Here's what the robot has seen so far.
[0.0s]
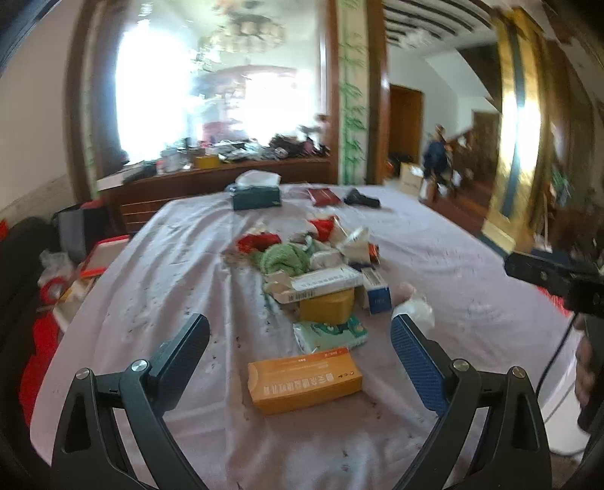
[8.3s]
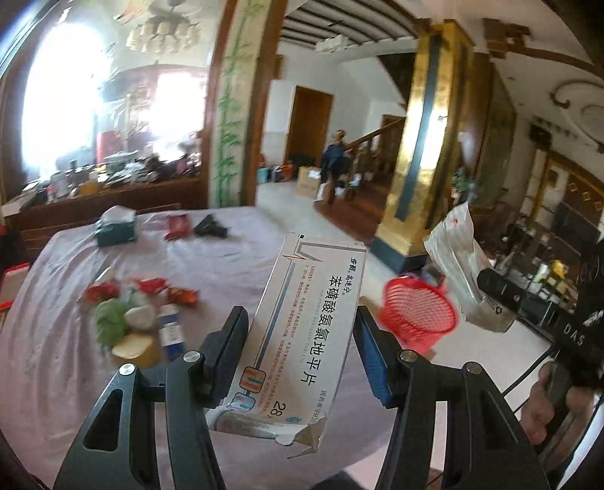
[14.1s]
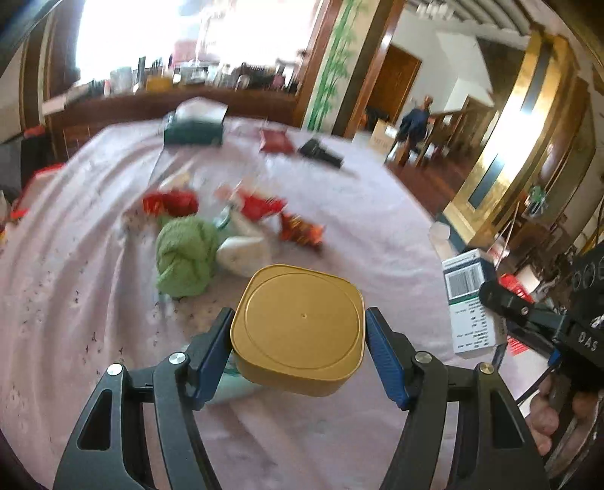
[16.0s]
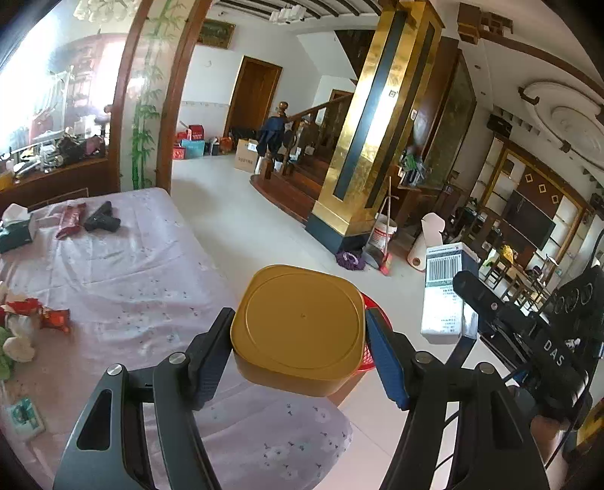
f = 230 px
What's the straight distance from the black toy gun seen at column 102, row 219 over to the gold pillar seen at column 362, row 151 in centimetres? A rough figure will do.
180 cm
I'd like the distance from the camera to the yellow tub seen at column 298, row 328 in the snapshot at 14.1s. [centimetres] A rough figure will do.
10 cm
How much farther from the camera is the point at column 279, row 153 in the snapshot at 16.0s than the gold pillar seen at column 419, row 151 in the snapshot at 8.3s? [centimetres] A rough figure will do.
147 cm
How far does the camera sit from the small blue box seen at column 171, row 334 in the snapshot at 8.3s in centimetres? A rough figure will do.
32 cm
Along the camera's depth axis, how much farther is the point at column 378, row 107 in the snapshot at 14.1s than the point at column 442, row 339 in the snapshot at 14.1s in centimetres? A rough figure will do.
380 cm
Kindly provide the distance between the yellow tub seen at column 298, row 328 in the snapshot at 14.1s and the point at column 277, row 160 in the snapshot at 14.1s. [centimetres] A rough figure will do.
46 cm
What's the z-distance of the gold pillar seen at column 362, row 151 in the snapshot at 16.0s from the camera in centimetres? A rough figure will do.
172 cm
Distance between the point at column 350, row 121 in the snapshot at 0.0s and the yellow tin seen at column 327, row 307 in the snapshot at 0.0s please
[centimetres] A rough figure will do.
111 cm
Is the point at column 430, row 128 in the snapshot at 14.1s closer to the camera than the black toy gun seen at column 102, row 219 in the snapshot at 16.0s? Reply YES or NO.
NO
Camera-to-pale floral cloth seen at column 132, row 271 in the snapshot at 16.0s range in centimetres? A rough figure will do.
38 cm
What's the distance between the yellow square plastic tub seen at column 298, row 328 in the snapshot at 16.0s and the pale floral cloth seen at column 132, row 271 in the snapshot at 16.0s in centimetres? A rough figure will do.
44 cm
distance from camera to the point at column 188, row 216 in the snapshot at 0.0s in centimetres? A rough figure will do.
64 cm
